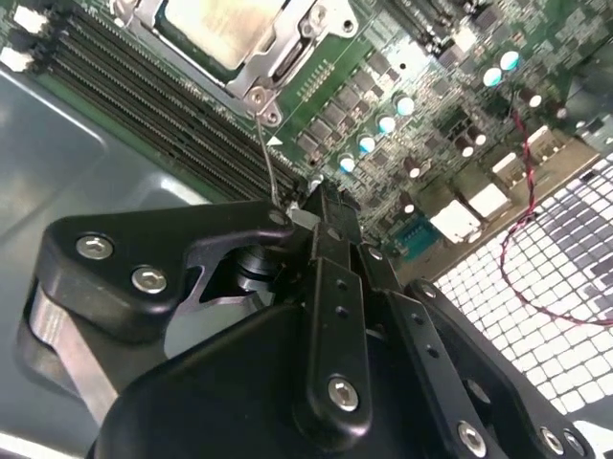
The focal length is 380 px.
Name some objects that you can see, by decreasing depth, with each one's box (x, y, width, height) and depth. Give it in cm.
1. black memory slot: [68, 11, 231, 177]; 19.7 cm
2. black memory slot: [62, 31, 207, 158]; 19.6 cm
3. black memory slot: [58, 34, 211, 162]; 18.7 cm
4. black memory slot: [57, 50, 209, 148]; 18.7 cm
5. black memory slot: [50, 60, 211, 140]; 18.6 cm
6. green motherboard: [0, 0, 613, 260]; 18.3 cm
7. black memory slot: [379, 0, 49, 42]; 16.9 cm
8. metal mesh panel: [438, 155, 175, 259]; 15.3 cm

